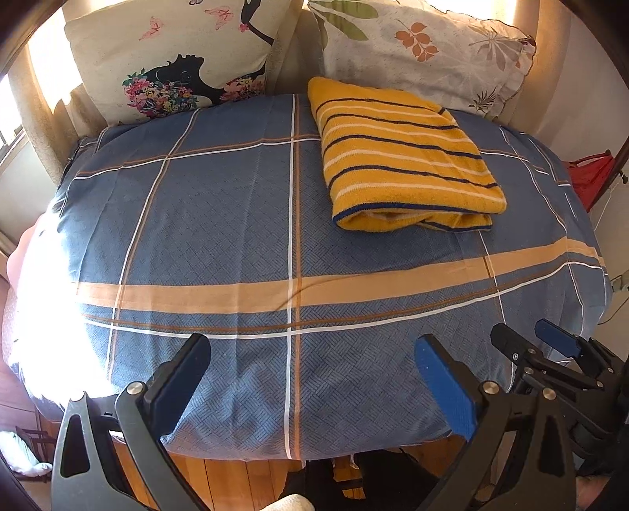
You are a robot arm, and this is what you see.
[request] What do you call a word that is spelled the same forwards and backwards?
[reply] It is called a palindrome.
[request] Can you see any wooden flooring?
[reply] Yes, some wooden flooring is visible.
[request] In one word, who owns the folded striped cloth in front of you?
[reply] Unknown
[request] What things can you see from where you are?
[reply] Bed, pillows, folded striped cloth, curtains, wooden floor, red bag-like item, gripper jaws
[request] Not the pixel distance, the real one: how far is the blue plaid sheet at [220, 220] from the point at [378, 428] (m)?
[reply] Roughly 0.234 metres.
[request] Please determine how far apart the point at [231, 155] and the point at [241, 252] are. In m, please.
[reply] Just about 0.148 metres.
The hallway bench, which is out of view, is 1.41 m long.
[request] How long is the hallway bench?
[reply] 1.41 m
